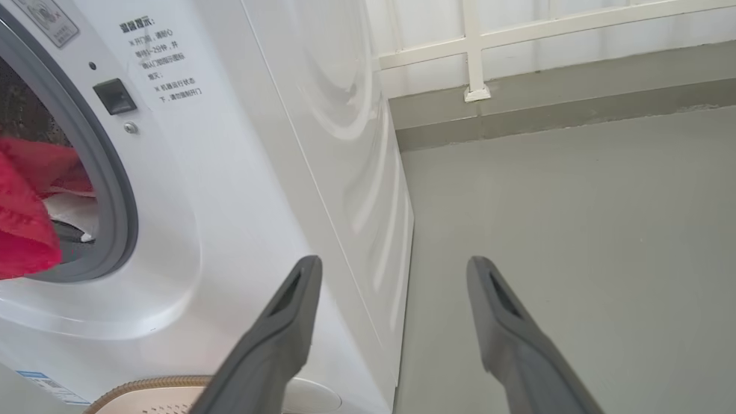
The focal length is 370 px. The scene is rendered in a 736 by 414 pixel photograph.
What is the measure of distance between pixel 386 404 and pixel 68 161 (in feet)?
1.556

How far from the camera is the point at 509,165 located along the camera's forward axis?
3.454 ft

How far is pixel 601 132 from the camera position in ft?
3.501

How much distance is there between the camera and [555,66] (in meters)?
1.285

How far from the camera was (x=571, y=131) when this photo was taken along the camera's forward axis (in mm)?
1109

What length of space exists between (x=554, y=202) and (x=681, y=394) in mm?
490

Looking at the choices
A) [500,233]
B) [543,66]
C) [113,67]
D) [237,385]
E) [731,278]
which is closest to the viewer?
[237,385]

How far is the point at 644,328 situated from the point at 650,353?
0.048 meters

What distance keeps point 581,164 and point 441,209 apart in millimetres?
395

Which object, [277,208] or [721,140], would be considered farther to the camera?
[721,140]

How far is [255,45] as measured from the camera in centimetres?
28.3

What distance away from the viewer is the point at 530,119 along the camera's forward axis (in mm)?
1143

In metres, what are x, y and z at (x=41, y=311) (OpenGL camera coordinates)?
(-0.458, -0.147, -0.506)

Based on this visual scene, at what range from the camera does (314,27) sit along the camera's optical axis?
1.316 feet

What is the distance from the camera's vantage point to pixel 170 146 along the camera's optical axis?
0.930 feet

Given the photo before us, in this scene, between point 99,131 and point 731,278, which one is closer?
point 99,131

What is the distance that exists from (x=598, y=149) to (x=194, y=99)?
3.478 feet

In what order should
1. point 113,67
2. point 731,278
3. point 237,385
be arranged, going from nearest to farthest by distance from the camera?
point 237,385 → point 113,67 → point 731,278

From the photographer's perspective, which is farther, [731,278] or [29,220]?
[731,278]

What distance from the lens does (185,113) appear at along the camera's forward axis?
265 millimetres

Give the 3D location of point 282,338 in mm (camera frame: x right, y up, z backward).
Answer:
(-19, -30, -82)

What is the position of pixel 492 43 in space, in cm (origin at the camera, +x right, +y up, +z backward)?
(38.9, 51.3, -117.7)

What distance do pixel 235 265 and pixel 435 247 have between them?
0.558 meters
